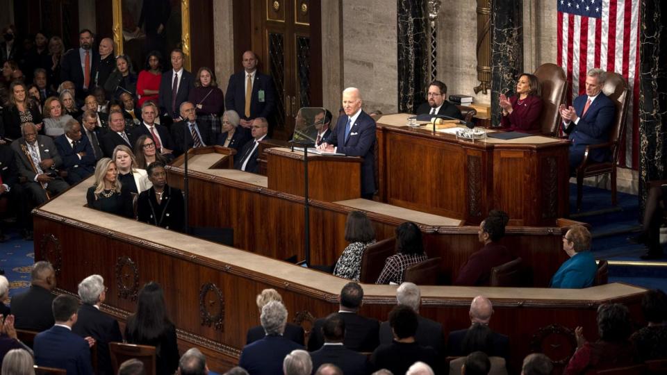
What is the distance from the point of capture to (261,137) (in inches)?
1018

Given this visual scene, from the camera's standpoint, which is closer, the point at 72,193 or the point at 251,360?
the point at 251,360

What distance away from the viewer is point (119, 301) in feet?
66.6

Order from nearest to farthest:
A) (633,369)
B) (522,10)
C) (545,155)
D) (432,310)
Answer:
(633,369) → (432,310) → (545,155) → (522,10)

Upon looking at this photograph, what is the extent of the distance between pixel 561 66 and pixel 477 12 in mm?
1940

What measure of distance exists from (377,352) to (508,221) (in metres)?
6.46

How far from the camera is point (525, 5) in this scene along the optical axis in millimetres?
27219

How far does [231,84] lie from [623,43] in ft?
22.0

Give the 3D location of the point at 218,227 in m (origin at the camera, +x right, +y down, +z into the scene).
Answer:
(-1.05, 0.36, 23.36)

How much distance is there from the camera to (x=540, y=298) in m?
16.1

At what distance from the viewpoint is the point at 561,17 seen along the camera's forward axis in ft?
87.6

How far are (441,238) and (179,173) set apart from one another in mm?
5537

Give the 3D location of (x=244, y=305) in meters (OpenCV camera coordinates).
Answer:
(-0.62, 0.82, 17.86)

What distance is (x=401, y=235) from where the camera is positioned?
59.5 ft

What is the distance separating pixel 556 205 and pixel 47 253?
173 inches

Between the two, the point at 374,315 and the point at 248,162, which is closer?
the point at 374,315

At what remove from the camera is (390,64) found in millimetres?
29937

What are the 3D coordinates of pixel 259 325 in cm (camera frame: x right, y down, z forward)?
(-49, 92, 1706)

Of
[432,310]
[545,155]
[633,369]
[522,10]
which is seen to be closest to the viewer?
[633,369]

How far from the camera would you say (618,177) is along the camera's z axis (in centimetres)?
2614

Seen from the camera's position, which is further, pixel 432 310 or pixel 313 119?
pixel 313 119

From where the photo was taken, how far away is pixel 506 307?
16.2 m

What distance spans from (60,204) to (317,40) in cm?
960
